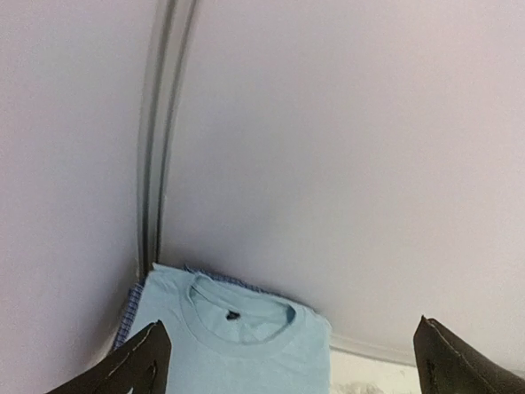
The T-shirt seen at [243, 341] - right of the hand or not?
No
After a 10 centimeters push forward along its pointing axis, is the end effector still shy of the T-shirt seen at [243, 341]?
Yes
